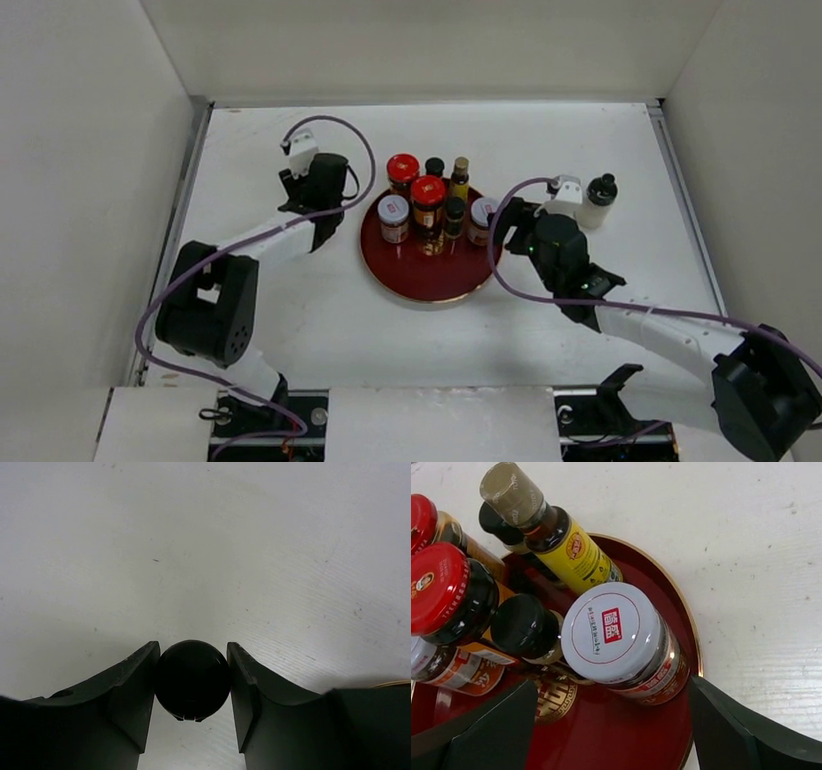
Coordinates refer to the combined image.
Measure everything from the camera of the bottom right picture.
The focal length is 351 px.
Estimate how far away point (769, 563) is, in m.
0.283
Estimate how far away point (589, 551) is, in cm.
25.9
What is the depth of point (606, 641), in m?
0.203
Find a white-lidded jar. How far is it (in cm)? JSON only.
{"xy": [614, 638], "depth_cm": 20.1}
